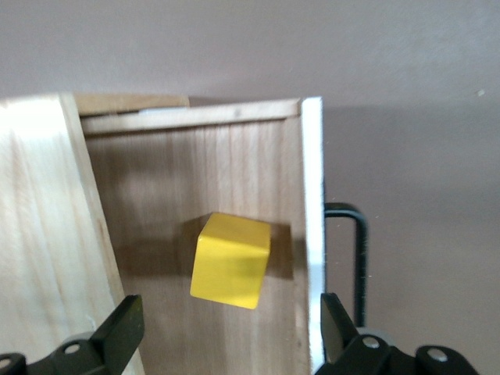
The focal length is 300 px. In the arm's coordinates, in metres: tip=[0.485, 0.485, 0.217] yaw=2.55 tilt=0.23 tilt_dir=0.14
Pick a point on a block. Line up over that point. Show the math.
Block: at (231, 259)
Where the gripper would land: (244, 263)
Offset right in the picture ≈ -0.009 m
Offset up in the picture ≈ 0.002 m
Picture right, in the arm's axes = (cos(yaw), sin(yaw)) = (cos(2.55), sin(2.55)) = (-0.830, 0.558)
Picture up, in the arm's axes = (-sin(yaw), cos(yaw)) = (-0.558, -0.830)
Move = offset right × picture right + offset up × picture up = -0.009 × (-0.830, 0.558) + 0.002 × (-0.558, -0.830) = (0.006, -0.007) m
Goal = tip + move = (0.485, 0.485) + (0.006, -0.007) = (0.491, 0.478) m
Length of the move = √(0.006² + (-0.007)²) = 0.009 m
Lined up already (within 0.02 m)? 0.009 < 0.02, so yes
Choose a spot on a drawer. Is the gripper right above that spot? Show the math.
Drawer: at (234, 176)
Where the gripper would land: (244, 263)
Offset right in the picture ≈ -0.015 m
Offset up in the picture ≈ 0.048 m
Picture right, in the arm's axes = (cos(yaw), sin(yaw)) = (cos(2.55), sin(2.55)) = (-0.830, 0.558)
Picture up, in the arm's axes = (-sin(yaw), cos(yaw)) = (-0.558, -0.830)
Move = offset right × picture right + offset up × picture up = -0.015 × (-0.830, 0.558) + 0.048 × (-0.558, -0.830) = (-0.014, -0.048) m
Goal = tip + move = (0.485, 0.485) + (-0.014, -0.048) = (0.471, 0.437) m
Length of the move = √((-0.014)² + (-0.048)²) = 0.050 m
Lined up (within 0.02 m)? 0.050 ≥ 0.02, so no
